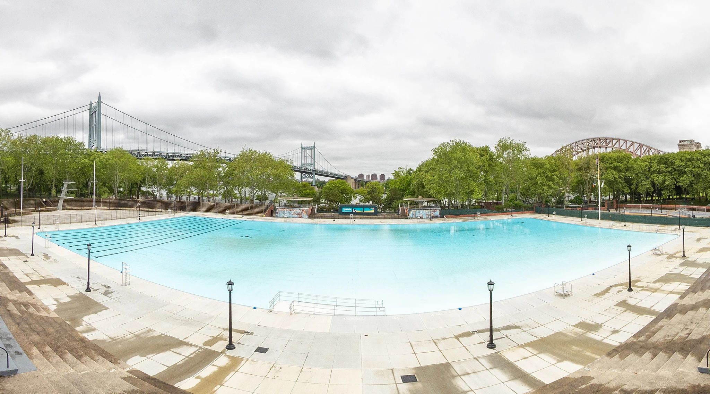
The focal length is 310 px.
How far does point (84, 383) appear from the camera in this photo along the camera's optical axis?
291 inches

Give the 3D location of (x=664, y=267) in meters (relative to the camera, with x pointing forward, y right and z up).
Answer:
(18.23, 18.47, -4.18)

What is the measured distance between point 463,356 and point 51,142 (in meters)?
75.0

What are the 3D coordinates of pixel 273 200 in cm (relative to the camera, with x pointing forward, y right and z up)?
(5469, -1460, -56)

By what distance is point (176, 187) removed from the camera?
5984cm

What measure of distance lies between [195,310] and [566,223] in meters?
46.4

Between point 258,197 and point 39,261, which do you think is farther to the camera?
point 258,197

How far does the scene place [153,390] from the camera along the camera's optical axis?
23.8ft

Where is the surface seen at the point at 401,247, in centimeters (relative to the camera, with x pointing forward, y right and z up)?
(2755, 420, -456)

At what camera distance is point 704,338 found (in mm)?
9531

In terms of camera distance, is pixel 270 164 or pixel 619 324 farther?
pixel 270 164

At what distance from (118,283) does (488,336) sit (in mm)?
17017

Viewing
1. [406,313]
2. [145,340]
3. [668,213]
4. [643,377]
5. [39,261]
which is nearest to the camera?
[643,377]

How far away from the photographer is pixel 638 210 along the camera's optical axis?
5512 centimetres

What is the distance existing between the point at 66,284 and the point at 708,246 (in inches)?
1656

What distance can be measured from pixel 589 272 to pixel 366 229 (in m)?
23.2

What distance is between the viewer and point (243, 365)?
8453 mm

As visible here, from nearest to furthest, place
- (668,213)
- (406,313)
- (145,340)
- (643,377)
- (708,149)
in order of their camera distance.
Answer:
(643,377) → (145,340) → (406,313) → (668,213) → (708,149)

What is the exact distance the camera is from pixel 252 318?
11.5 metres

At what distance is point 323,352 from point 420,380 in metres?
2.97

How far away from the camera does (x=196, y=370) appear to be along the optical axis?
818 cm

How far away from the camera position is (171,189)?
7219 cm

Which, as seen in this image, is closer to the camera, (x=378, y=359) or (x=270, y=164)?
(x=378, y=359)
